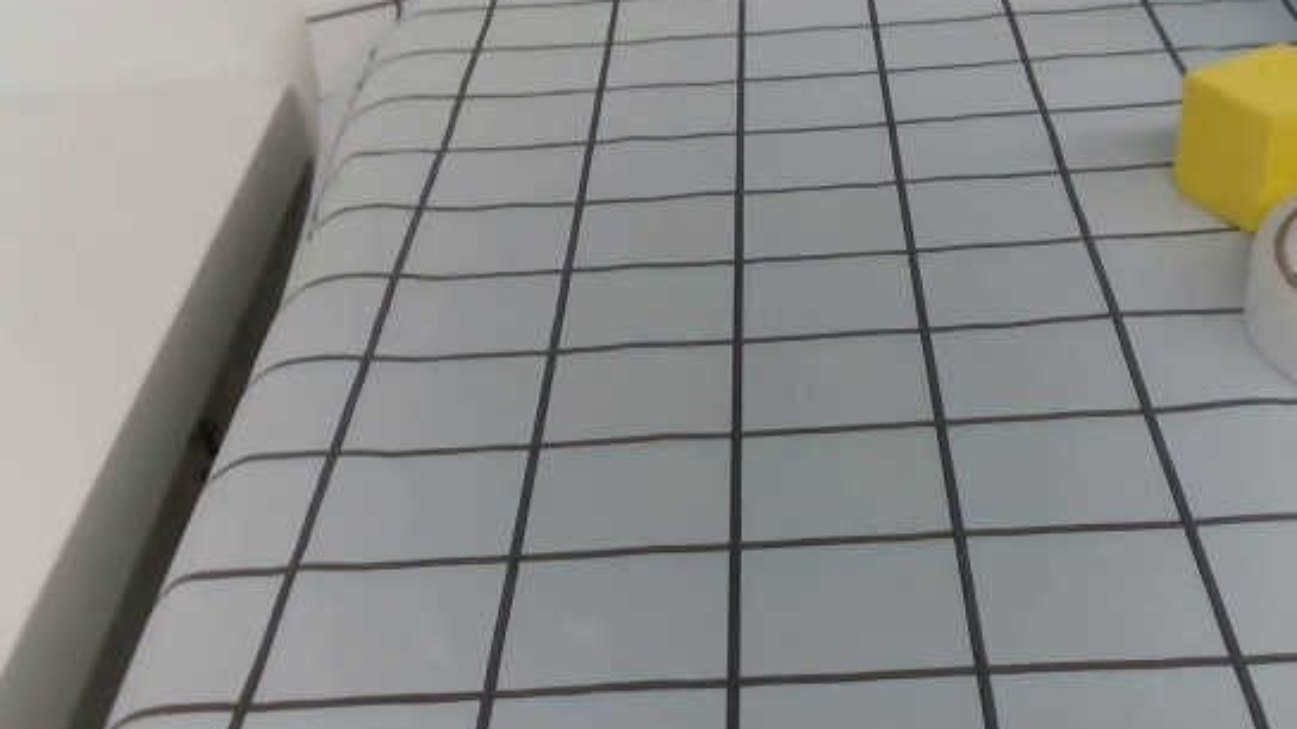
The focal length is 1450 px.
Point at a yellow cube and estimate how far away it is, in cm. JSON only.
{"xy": [1274, 117], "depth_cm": 39.9}
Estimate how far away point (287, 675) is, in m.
0.311
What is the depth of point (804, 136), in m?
0.497
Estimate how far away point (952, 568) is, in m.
0.324
